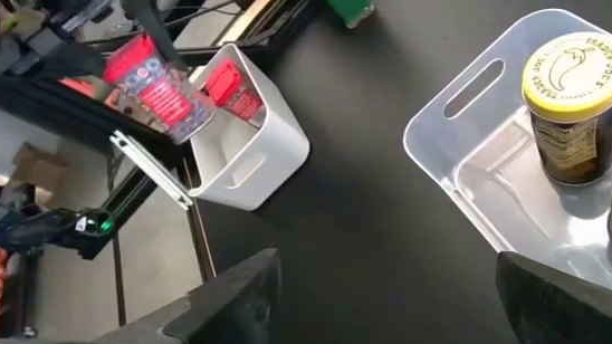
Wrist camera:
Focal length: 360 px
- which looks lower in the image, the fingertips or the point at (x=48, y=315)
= The point at (x=48, y=315)
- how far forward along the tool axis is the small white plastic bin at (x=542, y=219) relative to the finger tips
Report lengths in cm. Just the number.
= 16.1
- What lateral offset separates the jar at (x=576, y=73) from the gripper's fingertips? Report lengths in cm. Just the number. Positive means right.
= 10.3
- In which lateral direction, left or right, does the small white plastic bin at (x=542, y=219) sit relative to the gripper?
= right
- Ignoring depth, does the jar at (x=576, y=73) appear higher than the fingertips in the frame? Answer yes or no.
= Yes
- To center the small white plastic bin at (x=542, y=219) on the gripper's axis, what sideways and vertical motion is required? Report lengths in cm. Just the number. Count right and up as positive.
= (13.3, -5.4)
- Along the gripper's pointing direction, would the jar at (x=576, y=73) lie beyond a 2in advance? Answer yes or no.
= Yes
